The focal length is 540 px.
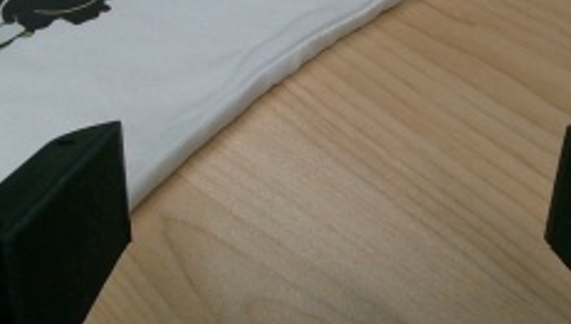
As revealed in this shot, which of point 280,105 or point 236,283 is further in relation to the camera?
point 280,105

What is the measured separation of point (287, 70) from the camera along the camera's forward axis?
0.567 feet

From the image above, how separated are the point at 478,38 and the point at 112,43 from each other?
128mm

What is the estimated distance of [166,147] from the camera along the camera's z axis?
0.149 meters

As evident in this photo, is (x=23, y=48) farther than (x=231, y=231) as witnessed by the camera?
Yes

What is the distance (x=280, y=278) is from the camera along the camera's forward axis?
0.131m

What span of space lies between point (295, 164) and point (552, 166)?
0.074 metres

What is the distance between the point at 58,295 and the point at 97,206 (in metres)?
0.016

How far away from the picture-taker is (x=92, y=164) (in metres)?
0.083

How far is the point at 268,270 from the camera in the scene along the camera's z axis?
13.2 centimetres

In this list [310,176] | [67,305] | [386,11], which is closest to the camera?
[67,305]

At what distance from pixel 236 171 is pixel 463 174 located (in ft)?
0.210

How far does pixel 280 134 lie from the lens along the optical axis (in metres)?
0.158

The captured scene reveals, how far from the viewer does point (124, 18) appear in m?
0.185

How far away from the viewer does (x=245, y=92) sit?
164 millimetres

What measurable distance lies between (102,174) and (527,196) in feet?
0.375

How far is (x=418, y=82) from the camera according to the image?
17.3cm

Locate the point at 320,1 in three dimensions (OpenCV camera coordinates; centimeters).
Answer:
(1.3, -5.9, 19.2)

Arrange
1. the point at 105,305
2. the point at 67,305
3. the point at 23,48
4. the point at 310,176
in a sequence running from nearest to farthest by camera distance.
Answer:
the point at 67,305 → the point at 105,305 → the point at 310,176 → the point at 23,48

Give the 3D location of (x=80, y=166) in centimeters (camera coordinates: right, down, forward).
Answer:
(-3.0, 0.1, 7.9)

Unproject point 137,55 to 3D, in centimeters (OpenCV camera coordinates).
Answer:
(-4.9, -3.5, 17.4)

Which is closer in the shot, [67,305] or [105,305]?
[67,305]

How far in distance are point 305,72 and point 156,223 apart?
0.069 meters
